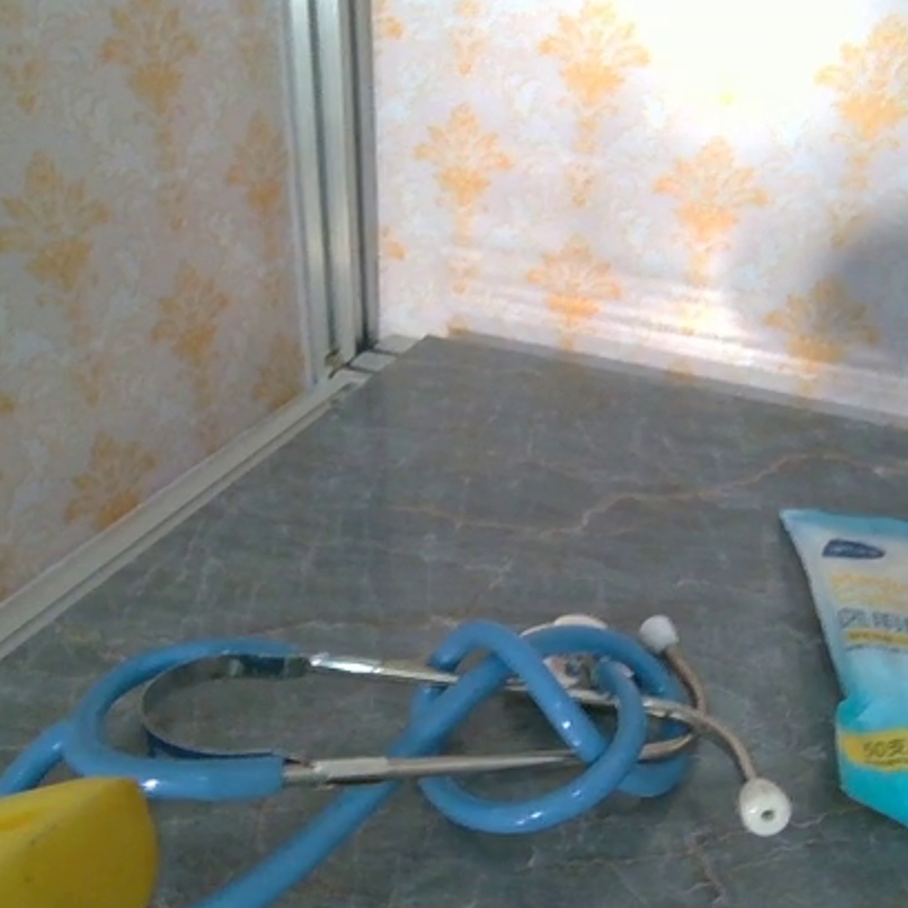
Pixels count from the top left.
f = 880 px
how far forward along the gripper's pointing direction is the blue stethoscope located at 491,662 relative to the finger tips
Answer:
~5.0 inches
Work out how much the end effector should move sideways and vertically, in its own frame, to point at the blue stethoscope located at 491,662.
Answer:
Left by 0.8 inches; down by 2.9 inches
